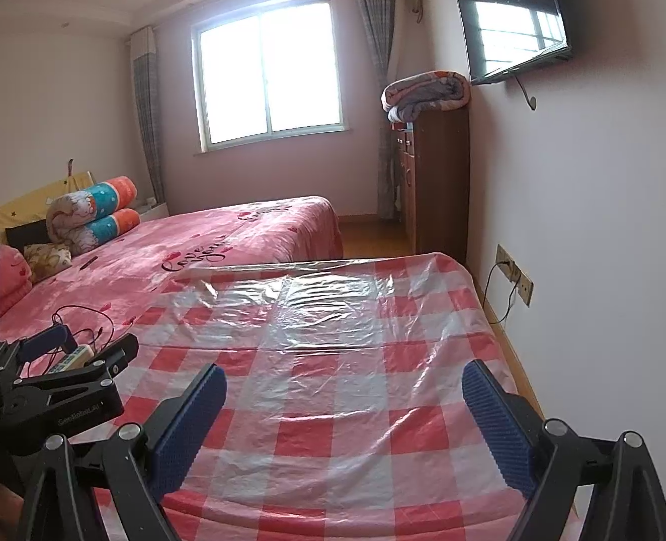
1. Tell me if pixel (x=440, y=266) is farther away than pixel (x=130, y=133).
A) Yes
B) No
B
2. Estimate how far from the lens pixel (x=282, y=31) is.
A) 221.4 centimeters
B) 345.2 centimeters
A
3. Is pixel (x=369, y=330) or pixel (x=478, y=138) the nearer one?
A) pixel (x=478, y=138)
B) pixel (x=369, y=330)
B
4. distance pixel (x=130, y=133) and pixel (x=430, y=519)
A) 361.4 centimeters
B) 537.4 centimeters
A
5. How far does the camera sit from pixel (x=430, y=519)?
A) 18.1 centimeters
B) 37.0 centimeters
A
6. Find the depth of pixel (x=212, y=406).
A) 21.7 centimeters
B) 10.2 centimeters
B
